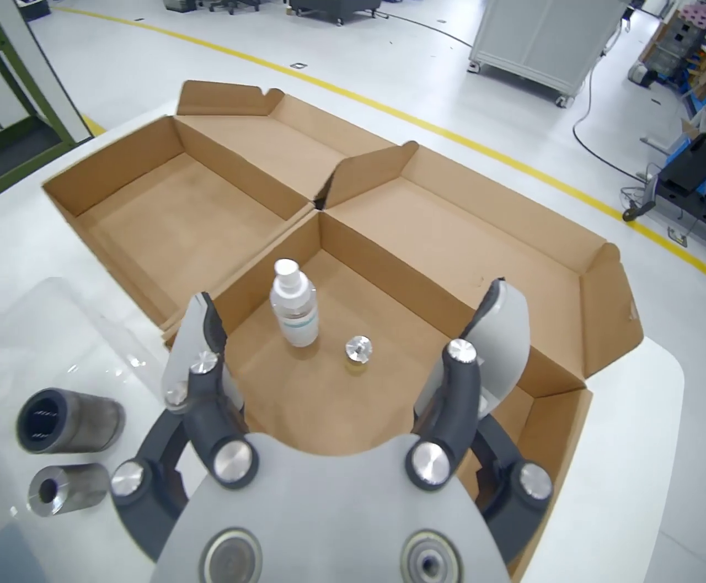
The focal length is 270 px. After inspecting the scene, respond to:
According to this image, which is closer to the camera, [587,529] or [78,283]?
[587,529]

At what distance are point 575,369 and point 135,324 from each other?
0.47 meters

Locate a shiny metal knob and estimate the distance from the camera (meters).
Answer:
[358, 349], 0.246 meters

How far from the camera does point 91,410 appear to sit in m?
0.22

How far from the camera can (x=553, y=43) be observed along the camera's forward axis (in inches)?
61.48

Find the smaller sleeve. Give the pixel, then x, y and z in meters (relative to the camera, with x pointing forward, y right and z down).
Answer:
[66,488], at (0.187, -0.217, 0.163)

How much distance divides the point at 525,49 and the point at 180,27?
3.60 m

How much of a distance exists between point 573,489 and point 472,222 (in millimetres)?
324

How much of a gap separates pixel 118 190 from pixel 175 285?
228mm

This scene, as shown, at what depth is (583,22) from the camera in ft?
4.47

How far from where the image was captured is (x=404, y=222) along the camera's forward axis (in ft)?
1.08

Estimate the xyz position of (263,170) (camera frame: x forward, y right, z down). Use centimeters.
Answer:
(34.5, -10.2, -14.7)

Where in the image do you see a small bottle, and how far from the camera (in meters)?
[295,314], 0.219 meters

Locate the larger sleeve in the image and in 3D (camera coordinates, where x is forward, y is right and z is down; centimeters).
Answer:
(66, 419), at (19.3, -21.5, 10.8)

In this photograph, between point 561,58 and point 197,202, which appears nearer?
point 197,202

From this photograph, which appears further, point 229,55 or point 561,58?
point 229,55

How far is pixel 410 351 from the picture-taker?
294 mm

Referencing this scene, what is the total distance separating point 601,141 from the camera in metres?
1.58

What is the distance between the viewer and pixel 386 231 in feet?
1.00

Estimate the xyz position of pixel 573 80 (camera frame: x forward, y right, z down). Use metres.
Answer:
(1.649, 1.639, -1.416)

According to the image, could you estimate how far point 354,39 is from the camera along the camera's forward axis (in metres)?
2.52
